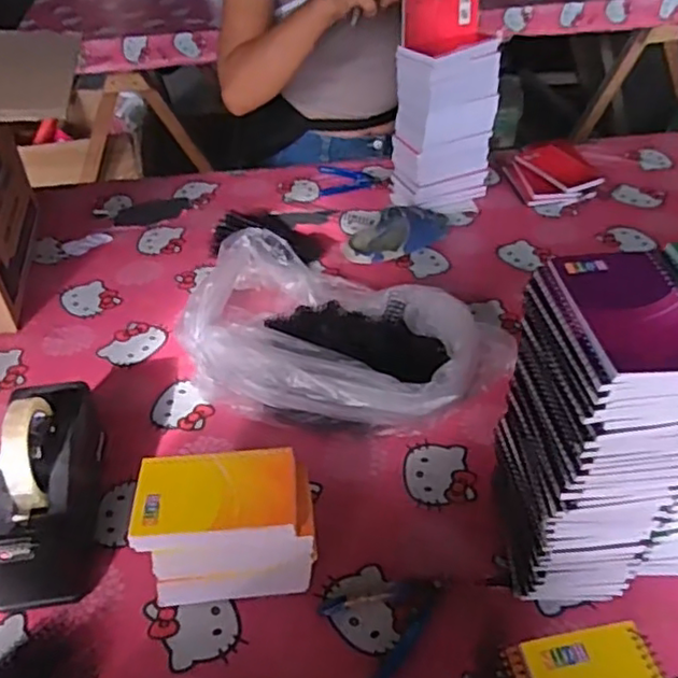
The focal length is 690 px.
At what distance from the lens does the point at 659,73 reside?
248.3 cm

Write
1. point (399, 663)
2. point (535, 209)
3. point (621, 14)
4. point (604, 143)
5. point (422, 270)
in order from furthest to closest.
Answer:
1. point (621, 14)
2. point (604, 143)
3. point (535, 209)
4. point (422, 270)
5. point (399, 663)

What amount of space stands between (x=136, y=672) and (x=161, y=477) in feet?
0.531

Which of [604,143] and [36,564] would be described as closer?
[36,564]

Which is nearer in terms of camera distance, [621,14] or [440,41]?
[440,41]

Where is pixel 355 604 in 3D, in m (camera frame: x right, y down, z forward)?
(0.015, 0.236, 0.610)

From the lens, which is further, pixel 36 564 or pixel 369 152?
pixel 369 152

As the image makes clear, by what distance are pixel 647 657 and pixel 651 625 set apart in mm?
162

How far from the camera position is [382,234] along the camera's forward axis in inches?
41.59

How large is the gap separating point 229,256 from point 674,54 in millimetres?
2239

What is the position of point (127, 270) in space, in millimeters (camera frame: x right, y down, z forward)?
(-321, -104, 1044)

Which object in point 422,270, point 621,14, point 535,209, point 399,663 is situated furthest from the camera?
point 621,14

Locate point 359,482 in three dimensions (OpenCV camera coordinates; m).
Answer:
(0.022, 0.150, 0.715)

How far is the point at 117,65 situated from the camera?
210.7 centimetres

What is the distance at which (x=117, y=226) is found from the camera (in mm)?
1142

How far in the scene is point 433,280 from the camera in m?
1.004

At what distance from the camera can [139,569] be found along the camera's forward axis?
0.653 m

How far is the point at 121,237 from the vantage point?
111.6 cm

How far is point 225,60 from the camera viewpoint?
3.565 feet

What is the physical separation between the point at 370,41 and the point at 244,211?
0.367 metres

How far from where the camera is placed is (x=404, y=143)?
1112 mm

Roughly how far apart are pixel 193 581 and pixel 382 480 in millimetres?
225

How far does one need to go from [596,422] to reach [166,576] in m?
0.367
